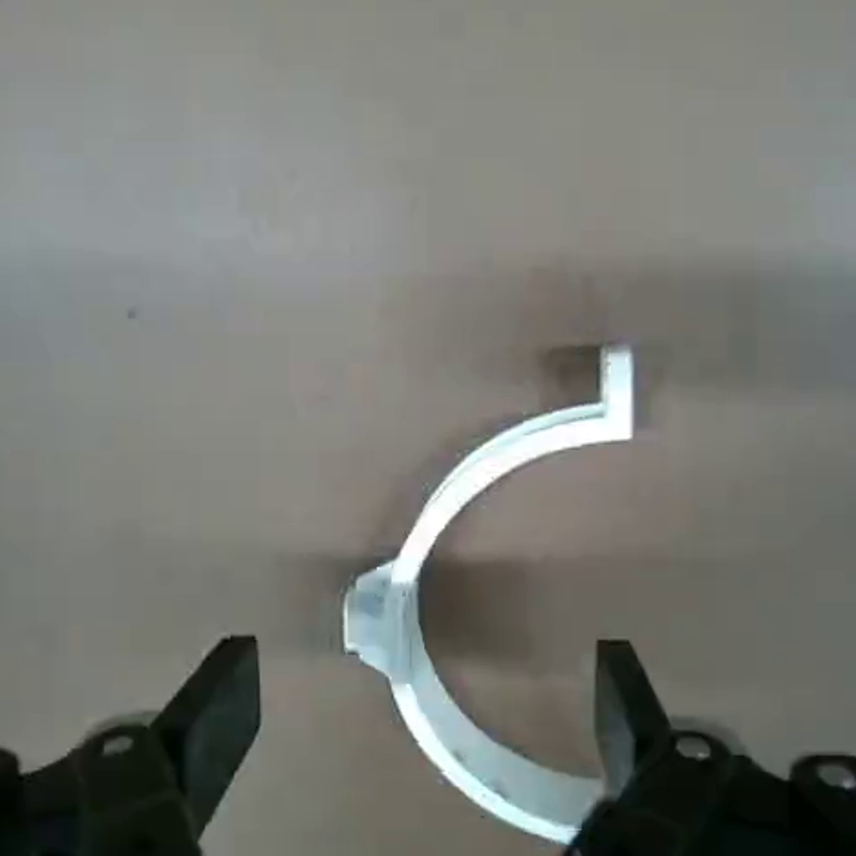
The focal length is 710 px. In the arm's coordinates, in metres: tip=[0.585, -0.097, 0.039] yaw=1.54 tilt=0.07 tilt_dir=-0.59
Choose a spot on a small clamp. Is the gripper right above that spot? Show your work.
Small clamp: pixel (405, 626)
Spot straight below the gripper: (445, 589)
Error right in the image ≈ -0.010 m
Error up in the image ≈ -0.007 m
Image right, in the arm's axes = (cos(yaw), sin(yaw)) = (cos(1.54), sin(1.54)) = (0.031, 1.000)
Image up, in the arm's axes = (-sin(yaw), cos(yaw)) = (-1.000, 0.031)
Move = error right × image right + error up × image up = -0.010 × (0.031, 1.000) + (-0.007) × (-1.000, 0.031) = (0.007, -0.010) m
New position = tip + move = (0.585, -0.097) + (0.007, -0.010) = (0.592, -0.107) m
Length of the move = √(0.007² + (-0.010)²) = 0.012 m
Lined up (within 0.02 m)? 0.012 < 0.02, so yes
